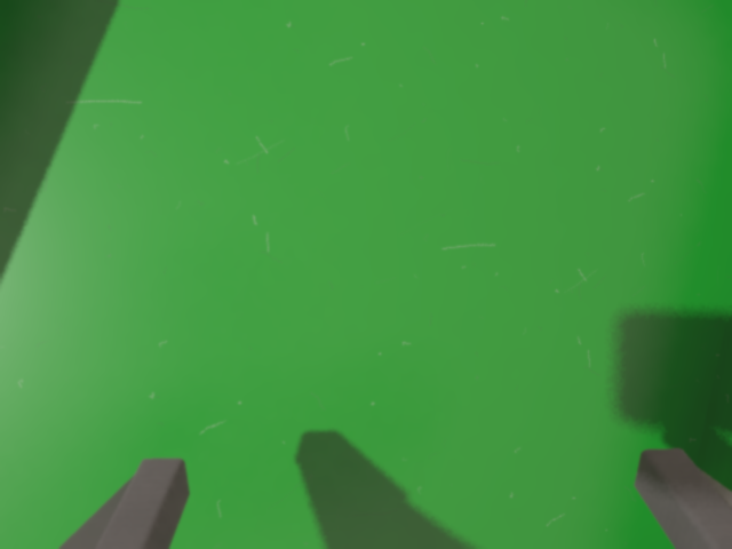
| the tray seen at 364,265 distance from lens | 15.7 centimetres |
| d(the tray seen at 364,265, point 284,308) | 2.5 centimetres |
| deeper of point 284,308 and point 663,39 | Point 663,39 |
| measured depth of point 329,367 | 15.2 centimetres |
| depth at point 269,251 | 14.9 centimetres |
